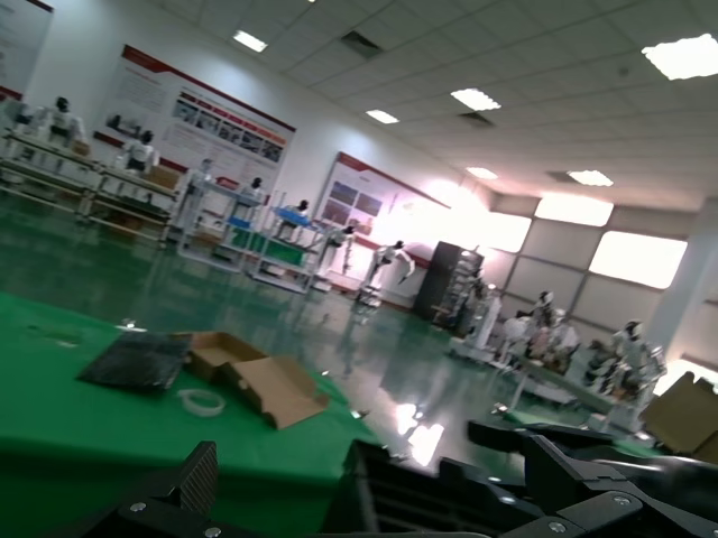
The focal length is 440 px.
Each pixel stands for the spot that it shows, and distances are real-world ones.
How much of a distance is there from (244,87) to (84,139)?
280.7 centimetres

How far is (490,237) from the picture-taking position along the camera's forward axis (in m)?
10.115

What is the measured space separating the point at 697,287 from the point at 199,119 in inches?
330.83

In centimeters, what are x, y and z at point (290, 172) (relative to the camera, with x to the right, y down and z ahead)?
(-126.2, -181.9, 842.4)

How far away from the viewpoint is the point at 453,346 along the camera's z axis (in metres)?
7.399

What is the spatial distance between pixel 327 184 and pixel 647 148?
17.454ft

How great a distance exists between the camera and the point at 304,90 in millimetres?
8316

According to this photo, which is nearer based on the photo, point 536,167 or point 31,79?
point 31,79

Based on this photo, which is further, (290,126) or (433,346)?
(290,126)

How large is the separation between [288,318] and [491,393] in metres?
2.815

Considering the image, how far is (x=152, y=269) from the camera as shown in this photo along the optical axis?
5235 mm

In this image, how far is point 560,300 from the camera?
8.591 m

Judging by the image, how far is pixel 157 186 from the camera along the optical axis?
634.8 cm

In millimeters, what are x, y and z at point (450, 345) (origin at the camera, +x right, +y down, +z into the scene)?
(1592, 1328, 7434)

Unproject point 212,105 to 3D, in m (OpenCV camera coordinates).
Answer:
(-2.521, -2.836, 7.702)

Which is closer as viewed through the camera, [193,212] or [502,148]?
[193,212]

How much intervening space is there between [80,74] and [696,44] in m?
7.917

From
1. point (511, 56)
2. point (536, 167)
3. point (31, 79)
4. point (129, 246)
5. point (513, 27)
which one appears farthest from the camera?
point (536, 167)

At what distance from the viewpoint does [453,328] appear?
860.9 cm

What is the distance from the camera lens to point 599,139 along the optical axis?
612.4 centimetres

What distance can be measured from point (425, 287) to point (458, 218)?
1837 mm

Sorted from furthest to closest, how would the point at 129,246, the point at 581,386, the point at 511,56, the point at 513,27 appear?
1. the point at 129,246
2. the point at 511,56
3. the point at 513,27
4. the point at 581,386

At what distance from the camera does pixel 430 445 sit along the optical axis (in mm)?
3399
